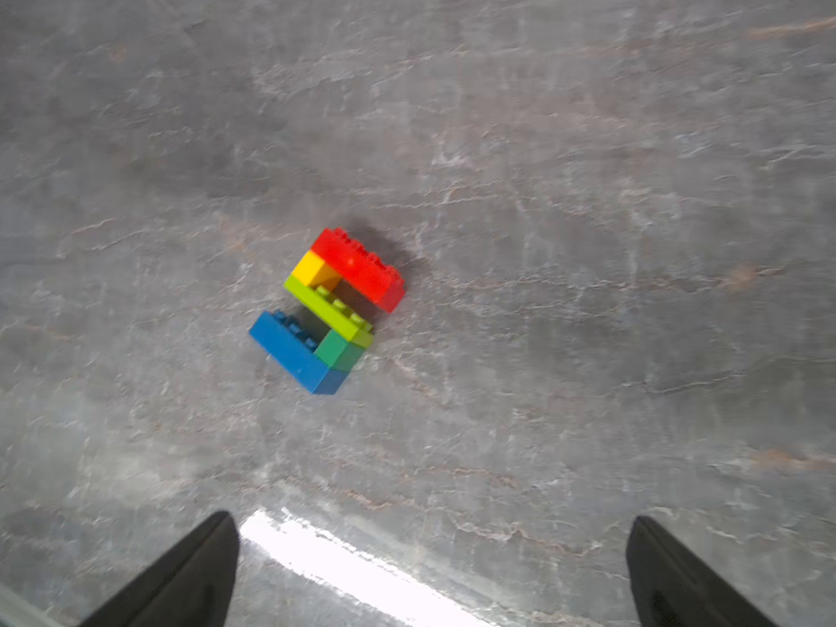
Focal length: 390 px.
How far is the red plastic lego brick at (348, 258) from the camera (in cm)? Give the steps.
Real size ≈ 6.9 cm
Endpoints: (319, 236), (400, 298)
Apparent size = √((400 − 319)² + (298 − 236)²) = 102 px
Distance from the camera = focal length × real size / apparent size = 390 × 6.9 / 102 = 26.4 cm
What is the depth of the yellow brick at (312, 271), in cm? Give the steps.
Real size ≈ 2.9 cm
Endpoints: (299, 261), (334, 287)
Apparent size = √((334 − 299)² + (287 − 261)²) = 44 px
Distance from the camera = focal length × real size / apparent size = 390 × 2.9 / 44 = 25.7 cm
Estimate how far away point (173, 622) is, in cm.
7.2
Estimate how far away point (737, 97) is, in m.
0.264
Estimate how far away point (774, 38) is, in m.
0.267
